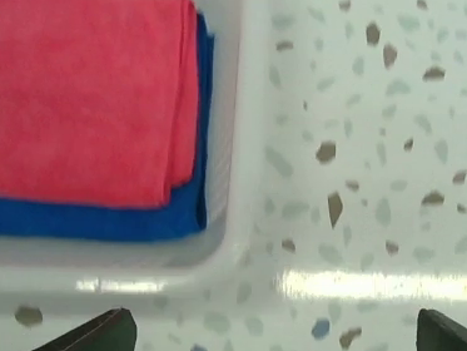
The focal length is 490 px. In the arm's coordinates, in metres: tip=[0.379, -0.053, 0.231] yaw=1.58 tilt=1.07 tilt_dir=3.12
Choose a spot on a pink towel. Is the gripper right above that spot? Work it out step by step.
Pink towel: at (36, 93)
Where the gripper would land: (264, 336)
Error right in the image ~ -0.159 m
Error up in the image ~ 0.159 m
Image right, in the arm's axes = (cos(yaw), sin(yaw)) = (cos(1.58), sin(1.58)) = (-0.009, 1.000)
Image up, in the arm's axes = (-sin(yaw), cos(yaw)) = (-1.000, -0.009)
Move = error right * image right + error up * image up = -0.159 * (-0.009, 1.000) + 0.159 * (-1.000, -0.009) = (-0.158, -0.160) m
Target = tip + move = (0.379, -0.053) + (-0.158, -0.160) = (0.221, -0.213) m
Distance to move = sqrt((-0.158)**2 + (-0.160)**2) = 0.225 m
Lined up (within 0.02 m)? 0.225 >= 0.02, so no
